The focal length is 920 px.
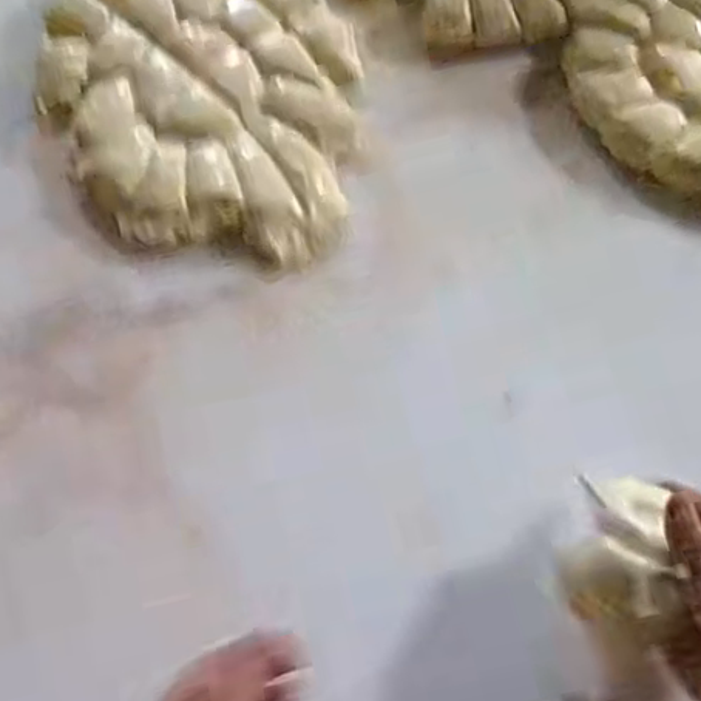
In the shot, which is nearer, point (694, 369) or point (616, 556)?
point (616, 556)

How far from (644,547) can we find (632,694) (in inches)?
2.77

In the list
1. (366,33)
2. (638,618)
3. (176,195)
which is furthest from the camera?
(366,33)

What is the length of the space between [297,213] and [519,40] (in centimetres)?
23.0

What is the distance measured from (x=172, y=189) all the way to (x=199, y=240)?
0.133 feet

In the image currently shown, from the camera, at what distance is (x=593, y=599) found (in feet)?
1.573

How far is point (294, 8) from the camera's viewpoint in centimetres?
69.3

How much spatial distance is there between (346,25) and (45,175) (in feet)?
0.842

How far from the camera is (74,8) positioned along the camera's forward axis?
2.165 feet

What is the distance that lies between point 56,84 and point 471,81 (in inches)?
12.06

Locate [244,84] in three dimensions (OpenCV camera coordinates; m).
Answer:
(-0.077, -0.194, 0.653)

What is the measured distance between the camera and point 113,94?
0.634 m

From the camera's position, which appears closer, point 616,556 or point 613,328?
point 616,556

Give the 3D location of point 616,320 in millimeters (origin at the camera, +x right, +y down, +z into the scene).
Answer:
(180, -23, 641)

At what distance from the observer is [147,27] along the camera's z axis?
2.173 ft

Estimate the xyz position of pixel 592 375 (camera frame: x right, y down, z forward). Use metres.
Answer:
(0.162, 0.015, 0.638)

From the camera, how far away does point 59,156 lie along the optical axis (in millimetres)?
619

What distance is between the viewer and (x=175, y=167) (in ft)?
1.987

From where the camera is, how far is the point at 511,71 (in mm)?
684

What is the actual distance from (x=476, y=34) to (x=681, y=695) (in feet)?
1.514

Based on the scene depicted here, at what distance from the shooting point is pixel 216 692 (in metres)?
0.416

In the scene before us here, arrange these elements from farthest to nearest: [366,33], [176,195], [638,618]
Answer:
[366,33], [176,195], [638,618]

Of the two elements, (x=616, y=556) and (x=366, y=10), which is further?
(x=366, y=10)
